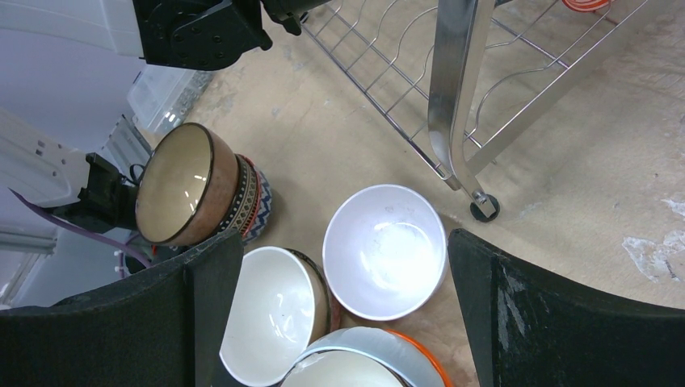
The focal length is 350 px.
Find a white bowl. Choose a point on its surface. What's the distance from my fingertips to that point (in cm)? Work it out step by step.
Where the fingertips would meet: at (345, 235), depth ≈ 15.0 cm
White bowl: at (384, 241), depth ≈ 33.5 cm
Forward = object depth - fingertip depth = 33.5 - 15.0 = 18.5 cm
Right of the fingertips ≈ 3.5 cm
Down from the fingertips ≈ 2.5 cm
Straight-line distance = sqrt(forward^2 + right^2 + down^2) = sqrt(18.5^2 + 3.5^2 + 2.5^2) = 19.0 cm
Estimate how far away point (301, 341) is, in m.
0.332
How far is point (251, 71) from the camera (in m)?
0.528
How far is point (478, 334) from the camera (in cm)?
11.6
